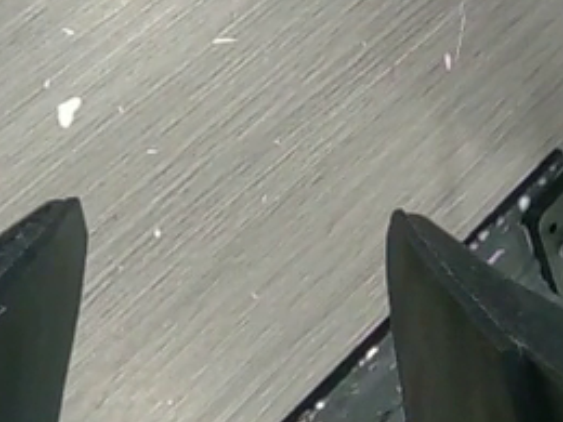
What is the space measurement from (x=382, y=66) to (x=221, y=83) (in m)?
0.082

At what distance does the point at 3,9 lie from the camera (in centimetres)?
25.6

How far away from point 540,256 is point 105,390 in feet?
0.849

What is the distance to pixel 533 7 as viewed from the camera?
0.410 meters

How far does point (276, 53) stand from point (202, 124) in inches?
1.61

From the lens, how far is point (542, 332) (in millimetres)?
93

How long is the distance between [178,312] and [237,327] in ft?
0.106

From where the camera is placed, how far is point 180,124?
0.311 m

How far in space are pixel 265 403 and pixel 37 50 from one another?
198 mm

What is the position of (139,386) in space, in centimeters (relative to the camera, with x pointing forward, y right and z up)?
(34.3, -5.7, -6.9)

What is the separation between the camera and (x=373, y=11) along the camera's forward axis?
0.349 meters

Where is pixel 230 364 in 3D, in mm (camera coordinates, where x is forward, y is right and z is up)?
(370, -22, -65)

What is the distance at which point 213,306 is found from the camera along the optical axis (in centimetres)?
35.2

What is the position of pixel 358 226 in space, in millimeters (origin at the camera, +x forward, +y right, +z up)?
(389, 34, -6)

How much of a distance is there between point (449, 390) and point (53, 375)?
0.059m

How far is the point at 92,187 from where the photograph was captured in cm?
29.8

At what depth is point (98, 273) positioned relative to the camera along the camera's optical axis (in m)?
0.313

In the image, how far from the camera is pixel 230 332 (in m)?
0.363
